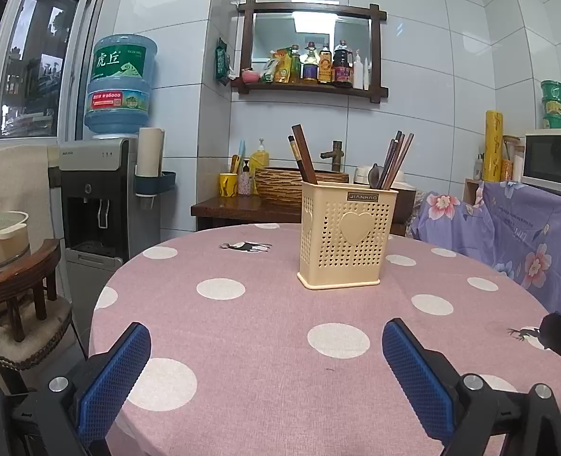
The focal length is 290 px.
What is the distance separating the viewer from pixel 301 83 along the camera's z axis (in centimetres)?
125.6

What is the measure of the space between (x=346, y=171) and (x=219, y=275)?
1.114 metres

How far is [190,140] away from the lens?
1.060 m

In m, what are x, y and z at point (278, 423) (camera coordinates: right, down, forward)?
(0.000, 0.149, 0.185)

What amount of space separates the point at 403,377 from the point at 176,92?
1200 mm

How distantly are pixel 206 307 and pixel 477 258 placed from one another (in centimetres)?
95.3

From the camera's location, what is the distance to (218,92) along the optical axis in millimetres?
1199

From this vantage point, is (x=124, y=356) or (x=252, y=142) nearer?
(x=124, y=356)

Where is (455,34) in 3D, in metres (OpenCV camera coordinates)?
(1.013, -1.112, 1.145)

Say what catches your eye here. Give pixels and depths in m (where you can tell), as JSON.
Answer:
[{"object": "cream perforated utensil holder", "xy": [345, 235], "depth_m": 0.418}, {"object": "water dispenser", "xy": [103, 193]}, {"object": "round pink polka-dot table", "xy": [275, 377], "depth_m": 0.239}]

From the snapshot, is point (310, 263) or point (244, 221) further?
point (244, 221)

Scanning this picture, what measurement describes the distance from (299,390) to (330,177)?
89.3 cm

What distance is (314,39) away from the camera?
127.9 cm

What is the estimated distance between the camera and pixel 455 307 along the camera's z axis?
1.237 ft

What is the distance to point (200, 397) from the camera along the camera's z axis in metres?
0.203

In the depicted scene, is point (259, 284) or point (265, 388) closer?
point (265, 388)

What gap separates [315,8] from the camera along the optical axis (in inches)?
46.36

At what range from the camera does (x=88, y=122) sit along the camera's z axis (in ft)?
2.764
